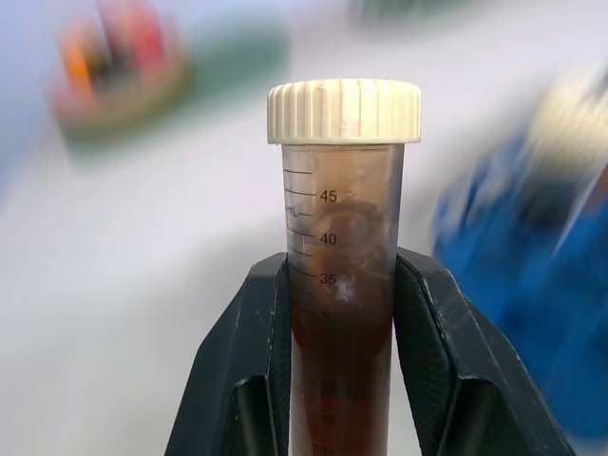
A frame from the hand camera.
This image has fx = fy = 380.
Depth estimate for pixel (374, 164), please. -> 2.9in
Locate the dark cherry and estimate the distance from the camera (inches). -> I can't find the dark cherry in this picture.
What's the distance to pixel (351, 414) from the camera position? -> 3.5in
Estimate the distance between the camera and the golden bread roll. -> I can't tell, because I don't see any golden bread roll.
Does this frame include the brown-filled test tube? -> yes
